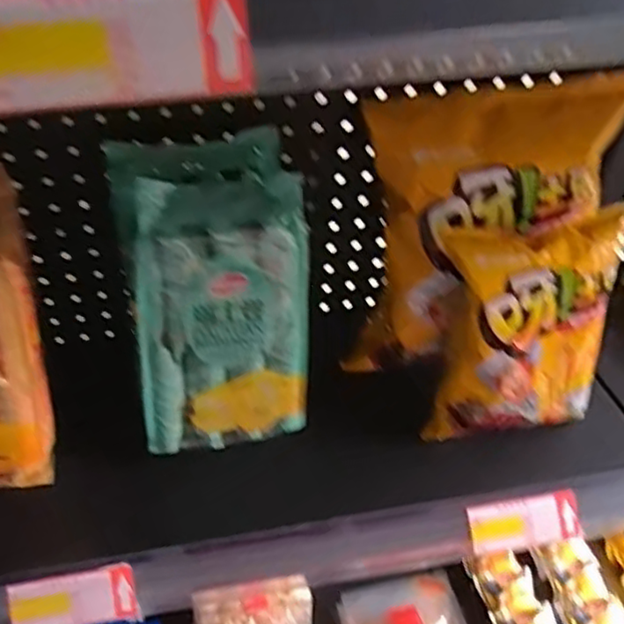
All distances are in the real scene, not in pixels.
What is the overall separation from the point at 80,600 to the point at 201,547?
0.099m

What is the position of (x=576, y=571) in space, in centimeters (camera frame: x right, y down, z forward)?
(42.8, 42.5, 110.5)

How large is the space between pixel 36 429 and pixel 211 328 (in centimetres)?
16.3

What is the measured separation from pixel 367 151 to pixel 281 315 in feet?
0.573

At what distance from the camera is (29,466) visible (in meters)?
0.508

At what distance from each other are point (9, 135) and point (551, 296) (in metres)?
0.425

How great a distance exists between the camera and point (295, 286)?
513 millimetres

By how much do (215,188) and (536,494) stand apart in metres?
0.359

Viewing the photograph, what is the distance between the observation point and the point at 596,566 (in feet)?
3.659

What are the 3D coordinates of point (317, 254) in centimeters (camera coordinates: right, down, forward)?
(0.3, -5.5, 66.1)

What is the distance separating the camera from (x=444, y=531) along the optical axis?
54.0cm

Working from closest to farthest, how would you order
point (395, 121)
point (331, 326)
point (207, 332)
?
point (207, 332)
point (395, 121)
point (331, 326)

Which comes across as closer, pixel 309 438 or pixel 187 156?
pixel 187 156

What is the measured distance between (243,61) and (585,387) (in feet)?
1.468

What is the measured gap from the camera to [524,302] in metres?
0.523

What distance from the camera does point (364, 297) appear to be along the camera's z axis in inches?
27.86

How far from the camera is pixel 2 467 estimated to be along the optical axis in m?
0.497

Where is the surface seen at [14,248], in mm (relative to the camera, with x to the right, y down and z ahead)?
(-205, -44, 443)

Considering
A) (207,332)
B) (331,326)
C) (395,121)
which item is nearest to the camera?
(207,332)

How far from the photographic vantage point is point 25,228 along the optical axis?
544 millimetres

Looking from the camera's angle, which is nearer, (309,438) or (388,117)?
(388,117)

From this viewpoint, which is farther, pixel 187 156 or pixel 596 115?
pixel 596 115

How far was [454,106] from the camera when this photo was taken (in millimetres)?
568
